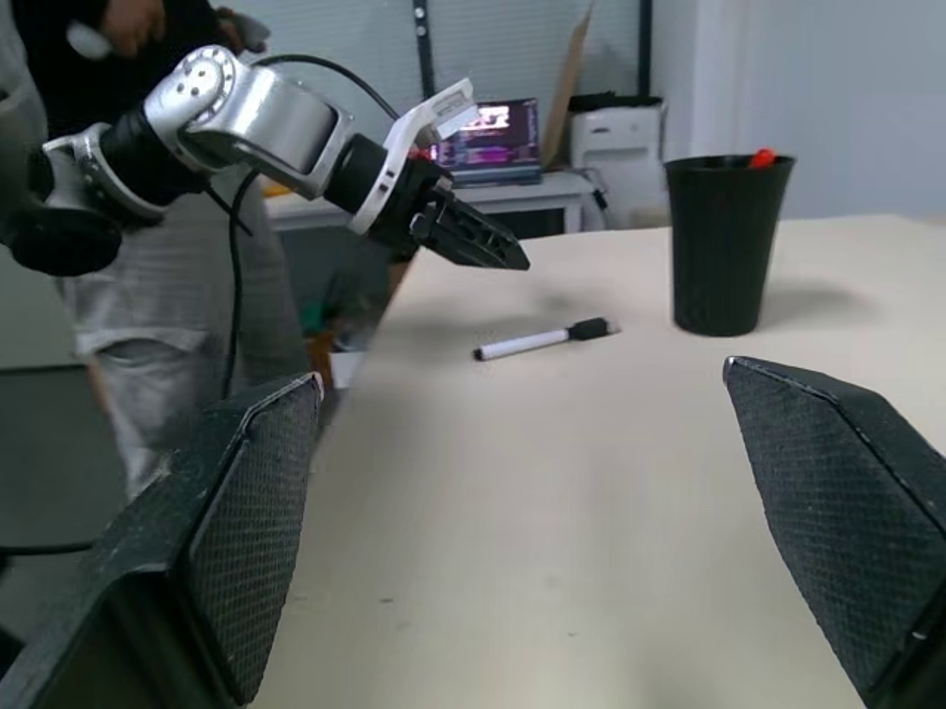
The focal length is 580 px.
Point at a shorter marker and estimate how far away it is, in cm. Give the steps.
Position in the image: (593, 328)
Edge pixels: (475, 358), (613, 324)
Apparent size = √((613 − 475)² + (358 − 324)²) = 142 px
Physical size ≈ 10.5 cm
Distance from the camera = focal length × physical size / apparent size = 580 × 10.5 / 142 = 42.9 cm
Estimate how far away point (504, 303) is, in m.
0.504
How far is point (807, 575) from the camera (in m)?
0.078
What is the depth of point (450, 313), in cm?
49.3
